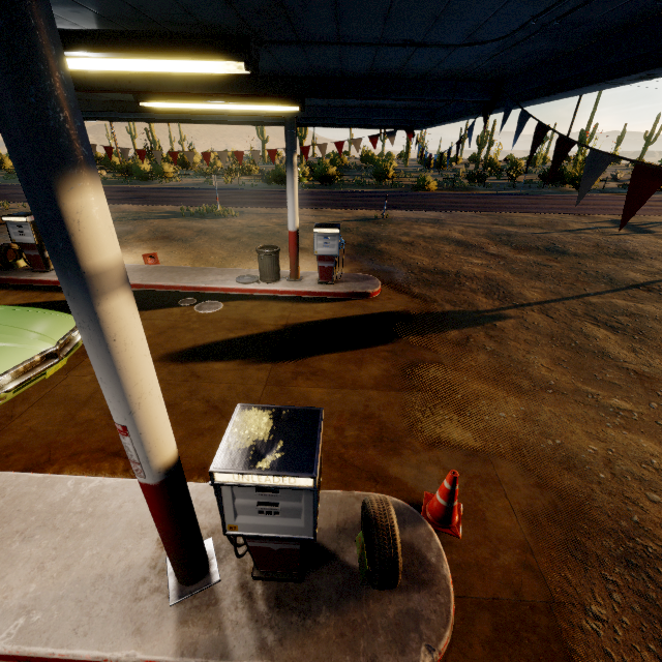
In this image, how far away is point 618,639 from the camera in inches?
110

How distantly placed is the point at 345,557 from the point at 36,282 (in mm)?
10684

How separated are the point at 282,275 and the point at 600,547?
8455 millimetres

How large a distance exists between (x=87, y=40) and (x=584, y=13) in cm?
365

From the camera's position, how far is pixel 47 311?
5.65 meters

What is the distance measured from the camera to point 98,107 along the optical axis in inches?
295

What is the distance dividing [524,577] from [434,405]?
2.48m

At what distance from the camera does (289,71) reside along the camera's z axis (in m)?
3.95

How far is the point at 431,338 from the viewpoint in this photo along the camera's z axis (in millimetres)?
7133

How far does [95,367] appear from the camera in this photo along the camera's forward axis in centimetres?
174

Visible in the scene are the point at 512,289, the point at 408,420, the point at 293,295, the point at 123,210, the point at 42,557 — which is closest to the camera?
the point at 42,557

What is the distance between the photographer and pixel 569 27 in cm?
228

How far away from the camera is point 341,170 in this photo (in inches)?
1644

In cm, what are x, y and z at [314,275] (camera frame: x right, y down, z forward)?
(-47, -163, 974)

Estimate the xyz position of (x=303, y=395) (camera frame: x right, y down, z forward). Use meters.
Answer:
(-0.45, 1.07, 5.46)

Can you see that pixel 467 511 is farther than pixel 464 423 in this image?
No

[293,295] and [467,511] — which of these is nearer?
[467,511]

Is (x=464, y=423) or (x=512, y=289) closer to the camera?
(x=464, y=423)

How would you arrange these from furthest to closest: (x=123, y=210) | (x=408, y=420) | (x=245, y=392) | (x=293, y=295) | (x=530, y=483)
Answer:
(x=123, y=210), (x=293, y=295), (x=245, y=392), (x=408, y=420), (x=530, y=483)

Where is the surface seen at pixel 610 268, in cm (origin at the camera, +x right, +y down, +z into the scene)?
(922, -206, 1091)

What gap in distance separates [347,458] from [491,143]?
50.1 metres

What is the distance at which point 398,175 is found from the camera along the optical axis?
112 feet

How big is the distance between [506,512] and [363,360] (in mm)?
3257
